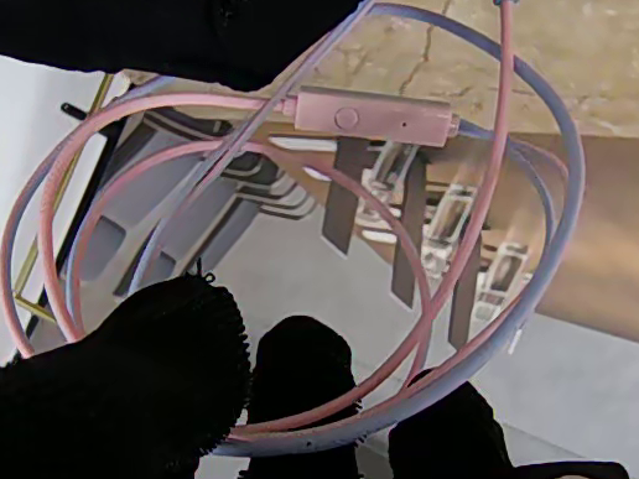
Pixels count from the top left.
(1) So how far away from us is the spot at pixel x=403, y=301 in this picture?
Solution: 0.615 meters, roughly.
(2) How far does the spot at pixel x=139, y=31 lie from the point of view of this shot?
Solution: It's roughly 0.140 meters from the lens.
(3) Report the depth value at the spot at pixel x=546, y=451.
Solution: Somewhere near 0.470 meters.
